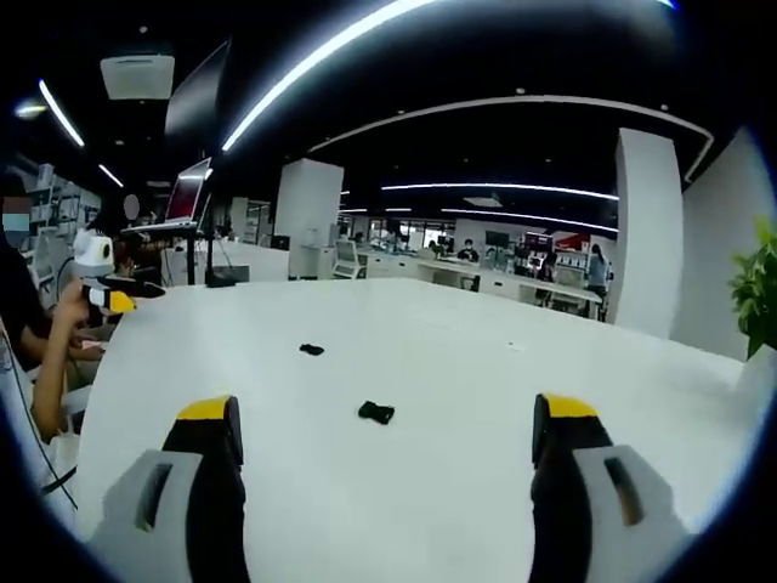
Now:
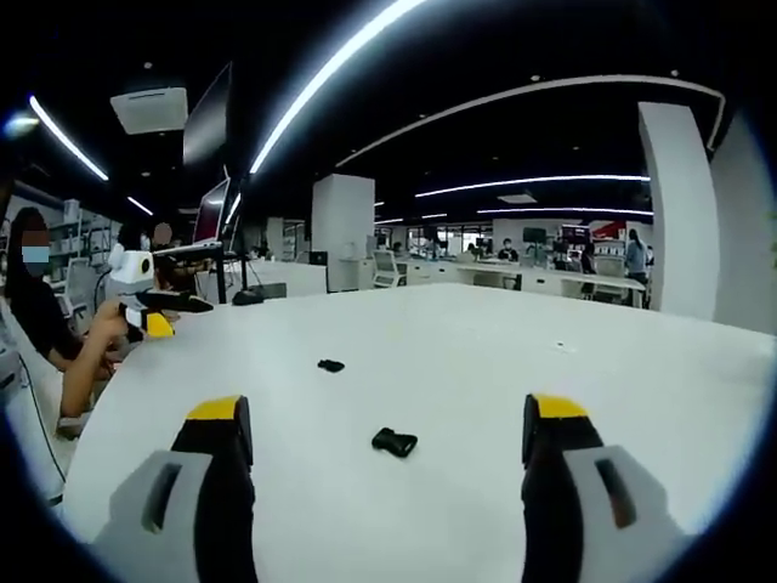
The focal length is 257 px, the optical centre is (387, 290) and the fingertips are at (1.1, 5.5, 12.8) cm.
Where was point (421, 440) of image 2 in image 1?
[396, 416]
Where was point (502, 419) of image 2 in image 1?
[472, 410]
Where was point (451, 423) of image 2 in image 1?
[420, 403]
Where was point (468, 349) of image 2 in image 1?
[430, 342]
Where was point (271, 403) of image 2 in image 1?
[255, 385]
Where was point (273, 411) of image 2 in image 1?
[257, 391]
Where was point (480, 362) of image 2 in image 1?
[442, 355]
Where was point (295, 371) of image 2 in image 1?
[276, 353]
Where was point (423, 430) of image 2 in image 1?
[396, 408]
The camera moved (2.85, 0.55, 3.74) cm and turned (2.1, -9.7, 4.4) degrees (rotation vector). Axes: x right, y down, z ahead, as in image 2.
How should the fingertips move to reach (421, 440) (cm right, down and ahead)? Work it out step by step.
Match in image 1: (396, 416)
Lens distortion: large, but it mostly cancels out here
Without the rotation = (396, 416) rotated by (-2.1, 9.7, -4.4) degrees = (451, 428)
Shift in x = 451 − 421 = 30 px
Pixels from centre = 451 − 387 = 64 px
Depth = (focal length × move right − pixels from centre × move ahead) ÷ shift = (257 × 2.85 − 64 × 3.74) ÷ 30 = (732.45 − 239.36) ÷ 30 = 493.09 ÷ 30 = 16.4 cm
Right of the camera ≈ 2.5 cm
Down from the camera ≈ 11.1 cm
Offset = (right, down, depth) − fingertips = (2.5, 11.1, 16.4) − (1.1, 5.5, 12.8) = (1.4, 5.6, 3.6) cm
Between the fingers? no
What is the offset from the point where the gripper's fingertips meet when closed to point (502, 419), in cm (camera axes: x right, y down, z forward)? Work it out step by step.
Match in image 1: (472, 410)
Lens distortion: too large to triangulate
Estimated depth ≈ 18.6 cm
Right of the camera ≈ 9.9 cm
Down from the camera ≈ 11.2 cm
Offset = (right, down, depth) − fingertips = (9.9, 11.2, 18.6) − (1.1, 5.5, 12.8) = (8.8, 5.7, 5.8) cm
Between the fingers? no
